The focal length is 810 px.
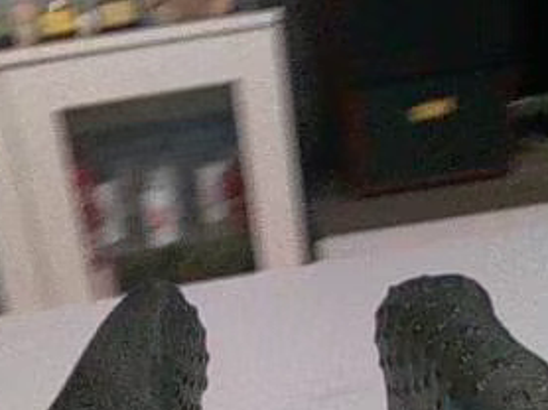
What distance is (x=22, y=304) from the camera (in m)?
1.02

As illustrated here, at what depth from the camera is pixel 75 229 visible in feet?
3.33

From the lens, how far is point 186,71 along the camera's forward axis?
99.1 centimetres

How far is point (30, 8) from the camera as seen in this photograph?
1160 mm

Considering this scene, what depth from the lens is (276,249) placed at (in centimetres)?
106.6

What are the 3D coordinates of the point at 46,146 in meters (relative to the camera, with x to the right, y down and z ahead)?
(-0.284, -0.071, 0.985)

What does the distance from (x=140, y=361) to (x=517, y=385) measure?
0.115 feet

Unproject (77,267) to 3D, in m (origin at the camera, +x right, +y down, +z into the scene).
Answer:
(-0.257, 0.083, 1.027)

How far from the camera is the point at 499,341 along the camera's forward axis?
0.08 metres

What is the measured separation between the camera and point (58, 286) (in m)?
1.03

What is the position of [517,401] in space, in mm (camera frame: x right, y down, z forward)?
(21, 17, 69)

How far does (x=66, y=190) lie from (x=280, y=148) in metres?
0.28

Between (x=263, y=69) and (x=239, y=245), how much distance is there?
0.802 feet

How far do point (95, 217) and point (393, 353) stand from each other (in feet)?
3.25

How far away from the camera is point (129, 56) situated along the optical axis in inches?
38.40

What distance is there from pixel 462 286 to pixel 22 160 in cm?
95.3

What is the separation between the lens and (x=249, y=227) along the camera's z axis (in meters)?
1.08
